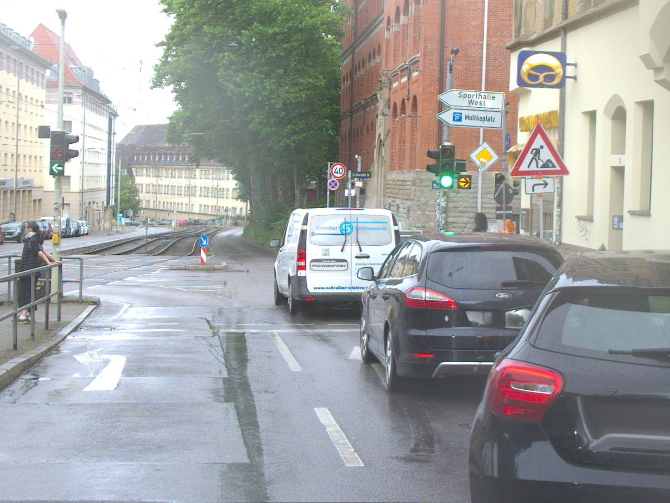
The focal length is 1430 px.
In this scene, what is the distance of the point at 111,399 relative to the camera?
41.9 feet

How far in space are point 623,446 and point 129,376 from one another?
9.55m

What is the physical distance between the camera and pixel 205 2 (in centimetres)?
7929

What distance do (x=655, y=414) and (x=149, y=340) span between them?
14676mm

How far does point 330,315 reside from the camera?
23501mm

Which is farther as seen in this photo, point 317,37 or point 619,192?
point 317,37

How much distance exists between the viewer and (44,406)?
1234cm

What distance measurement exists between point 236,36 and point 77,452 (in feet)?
226

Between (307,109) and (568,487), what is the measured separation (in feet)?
232

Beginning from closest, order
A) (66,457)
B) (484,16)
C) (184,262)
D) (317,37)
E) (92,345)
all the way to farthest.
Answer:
(66,457), (92,345), (184,262), (484,16), (317,37)

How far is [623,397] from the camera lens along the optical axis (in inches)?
218

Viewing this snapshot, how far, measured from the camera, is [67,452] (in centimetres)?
974

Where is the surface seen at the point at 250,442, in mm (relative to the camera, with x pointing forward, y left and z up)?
(10282, 608, -1360)

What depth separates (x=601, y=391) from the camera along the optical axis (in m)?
5.63

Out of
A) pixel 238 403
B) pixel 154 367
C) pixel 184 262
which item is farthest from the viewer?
pixel 184 262

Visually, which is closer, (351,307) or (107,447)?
(107,447)

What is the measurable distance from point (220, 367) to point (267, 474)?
21.8 feet

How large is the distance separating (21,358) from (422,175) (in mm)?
40135

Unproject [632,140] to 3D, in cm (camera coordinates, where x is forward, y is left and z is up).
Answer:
(2466, -510, 189)

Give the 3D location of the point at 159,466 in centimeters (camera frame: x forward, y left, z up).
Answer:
(917, 112, -137)

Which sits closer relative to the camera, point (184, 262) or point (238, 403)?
point (238, 403)

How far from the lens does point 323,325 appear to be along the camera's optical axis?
914 inches

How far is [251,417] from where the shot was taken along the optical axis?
11.7 meters
